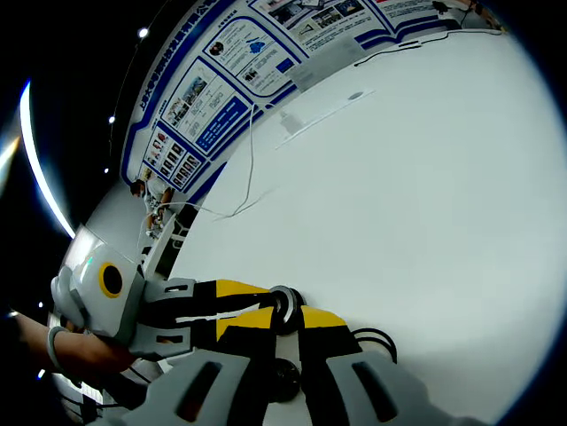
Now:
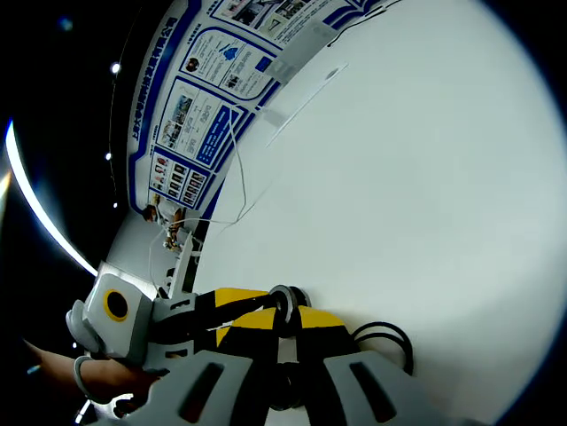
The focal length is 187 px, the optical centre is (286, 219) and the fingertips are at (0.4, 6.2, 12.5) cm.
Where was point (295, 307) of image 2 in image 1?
[296, 307]
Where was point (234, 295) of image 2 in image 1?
[236, 288]
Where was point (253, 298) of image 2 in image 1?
[255, 294]
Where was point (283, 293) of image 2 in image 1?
[284, 293]
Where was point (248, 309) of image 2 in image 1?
[247, 303]
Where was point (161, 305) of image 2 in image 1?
[155, 286]
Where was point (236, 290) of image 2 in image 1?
[238, 284]
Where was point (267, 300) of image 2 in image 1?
[267, 298]
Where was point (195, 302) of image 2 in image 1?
[193, 288]
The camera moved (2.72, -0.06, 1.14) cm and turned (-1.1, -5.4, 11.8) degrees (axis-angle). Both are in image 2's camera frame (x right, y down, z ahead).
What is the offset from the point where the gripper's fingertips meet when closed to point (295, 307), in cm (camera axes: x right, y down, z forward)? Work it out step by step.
Match in image 1: (296, 307)
Lens distortion: small
With the camera's turn undone = (296, 307) rotated by (1.1, 5.4, -11.8) degrees = (331, 298)
Disparity in x = 331 - 295 = 36 px
Pixels from centre = 331 - 286 = 45 px
Depth = (focal length * move right - pixels from centre * move ahead) / disparity = (187 * 2.72 - 45 * 1.14) / 36 = (508.64 - 51.3) / 36 = 457.34 / 36 = 12.7 cm
Right of the camera: about 0.6 cm
Down from the camera: about 6.5 cm
From the fingertips = (right, down, depth) - fingertips = (0.6, 6.5, 12.7) - (0.4, 6.2, 12.5) = (0.2, 0.3, 0.2) cm
Would closing now pinch that exact spot? yes
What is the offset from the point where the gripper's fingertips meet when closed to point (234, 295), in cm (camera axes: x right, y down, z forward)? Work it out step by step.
Match in image 1: (236, 288)
Lens distortion: small
With the camera's turn undone = (236, 288) rotated by (1.1, 5.4, -11.8) degrees = (269, 290)
Disparity in x = 269 - 234 = 35 px
Pixels from centre = 269 - 286 = -17 px
Depth = (focal length * move right - pixels from centre * move ahead) / disparity = (187 * 2.72 - (-17) * 1.14) / 35 = (508.64 - (-19.38)) / 35 = 528.02 / 35 = 15.1 cm
Right of the camera: about -4.6 cm
Down from the camera: about 6.7 cm
From the fingertips = (right, down, depth) - fingertips = (-4.6, 6.7, 15.1) - (0.4, 6.2, 12.5) = (-5.0, 0.5, 2.6) cm
Would closing now pinch that exact spot? no
